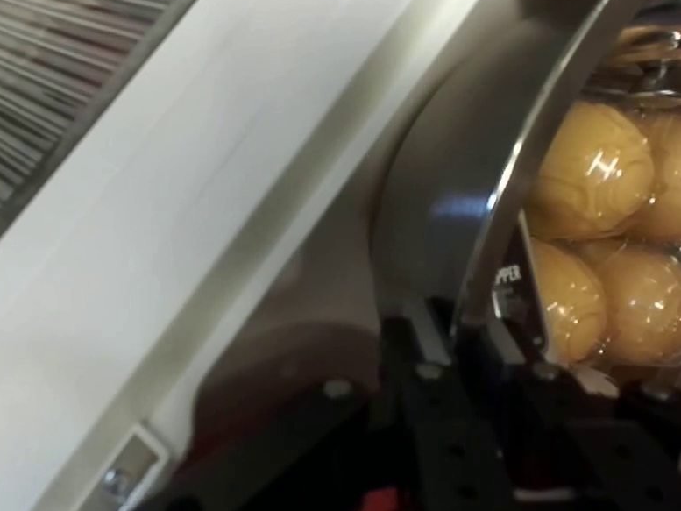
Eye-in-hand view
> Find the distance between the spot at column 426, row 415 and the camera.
0.11 m.
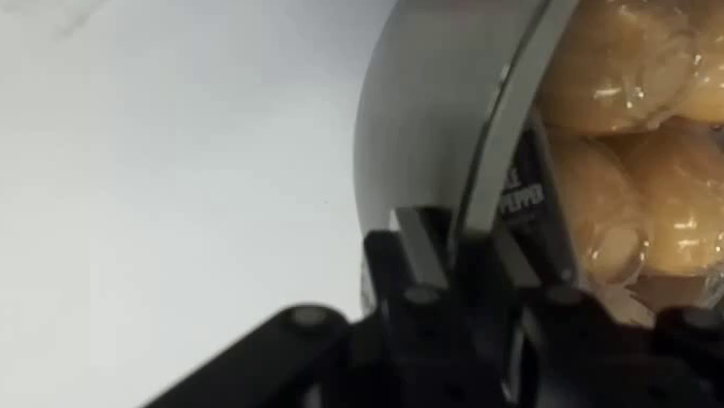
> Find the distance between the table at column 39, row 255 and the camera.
0.28 m.
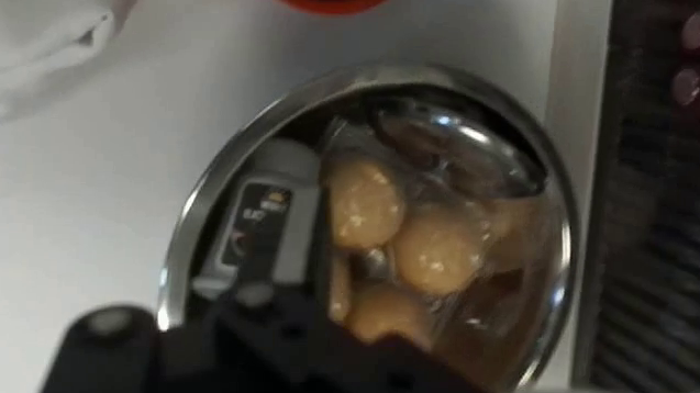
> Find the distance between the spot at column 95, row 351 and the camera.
0.10 m.
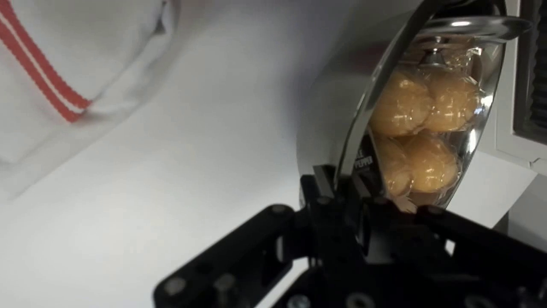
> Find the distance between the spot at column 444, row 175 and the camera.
0.21 m.
